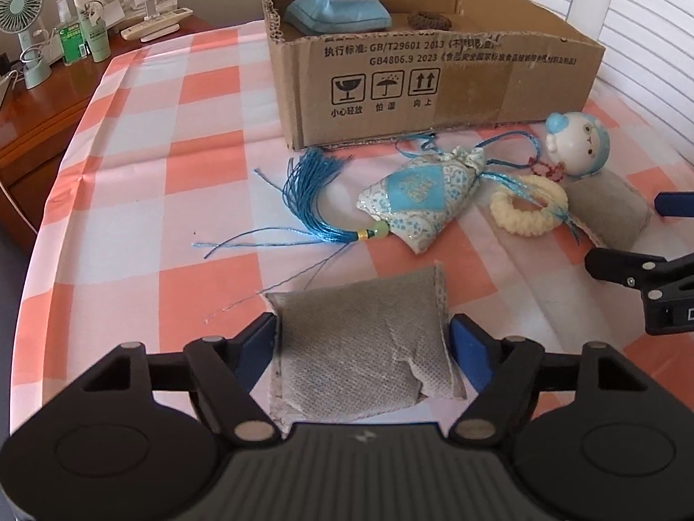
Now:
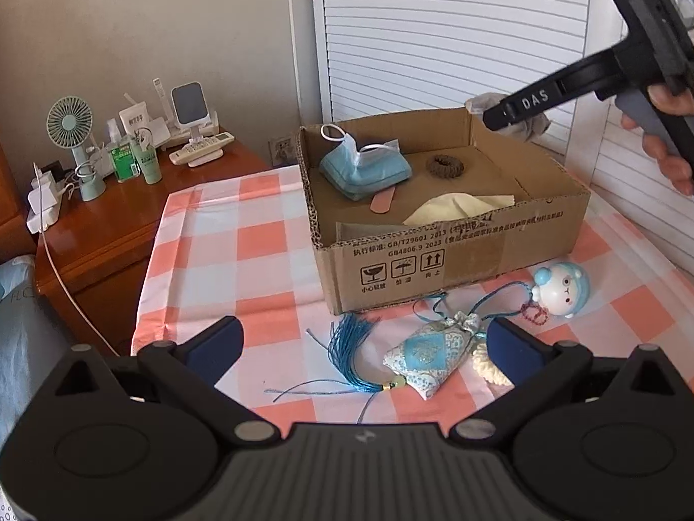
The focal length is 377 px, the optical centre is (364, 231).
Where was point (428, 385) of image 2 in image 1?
[422, 232]
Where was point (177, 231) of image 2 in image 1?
[116, 85]
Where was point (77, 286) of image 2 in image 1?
[12, 176]
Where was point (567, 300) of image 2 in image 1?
[590, 151]
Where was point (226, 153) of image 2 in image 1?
[183, 28]
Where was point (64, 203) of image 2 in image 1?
[7, 94]
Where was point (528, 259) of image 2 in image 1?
[532, 112]
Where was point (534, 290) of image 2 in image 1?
[548, 137]
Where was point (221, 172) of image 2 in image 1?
hidden
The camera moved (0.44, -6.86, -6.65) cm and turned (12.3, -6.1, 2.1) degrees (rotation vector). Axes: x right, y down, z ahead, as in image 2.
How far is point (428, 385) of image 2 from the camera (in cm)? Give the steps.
Match in image 1: (422, 232)
Lens distortion: too large to triangulate
Depth by eye ≈ 24.4 cm
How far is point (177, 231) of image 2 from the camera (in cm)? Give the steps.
Match in image 1: (116, 85)
Lens distortion: too large to triangulate
Depth by eye ≈ 41.4 cm
